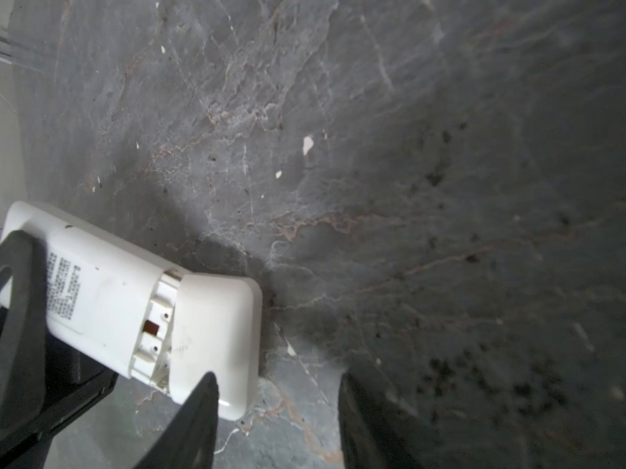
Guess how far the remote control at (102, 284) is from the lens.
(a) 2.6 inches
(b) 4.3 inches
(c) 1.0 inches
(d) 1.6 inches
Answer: (b)
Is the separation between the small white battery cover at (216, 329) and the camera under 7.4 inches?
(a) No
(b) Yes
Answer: (b)
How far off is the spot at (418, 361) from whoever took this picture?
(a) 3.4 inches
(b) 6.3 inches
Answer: (a)
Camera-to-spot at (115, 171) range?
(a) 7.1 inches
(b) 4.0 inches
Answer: (a)
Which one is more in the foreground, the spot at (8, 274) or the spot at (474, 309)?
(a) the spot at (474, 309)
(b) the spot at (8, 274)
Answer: (a)
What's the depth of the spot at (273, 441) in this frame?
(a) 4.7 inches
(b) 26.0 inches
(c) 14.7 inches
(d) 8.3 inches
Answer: (a)
